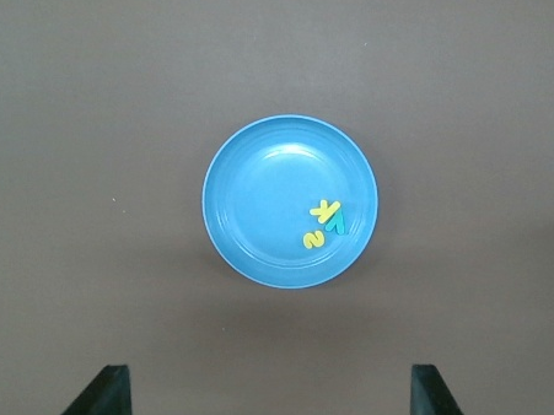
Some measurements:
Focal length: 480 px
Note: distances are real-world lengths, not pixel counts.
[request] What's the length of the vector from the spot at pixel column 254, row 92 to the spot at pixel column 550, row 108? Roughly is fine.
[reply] 34 centimetres
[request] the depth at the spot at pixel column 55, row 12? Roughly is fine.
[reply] 54 centimetres
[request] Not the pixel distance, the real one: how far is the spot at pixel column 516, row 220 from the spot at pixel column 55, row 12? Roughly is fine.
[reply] 58 centimetres
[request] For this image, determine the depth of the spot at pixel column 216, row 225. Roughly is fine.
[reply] 55 centimetres
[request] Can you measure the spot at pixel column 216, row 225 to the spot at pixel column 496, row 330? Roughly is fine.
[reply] 36 centimetres
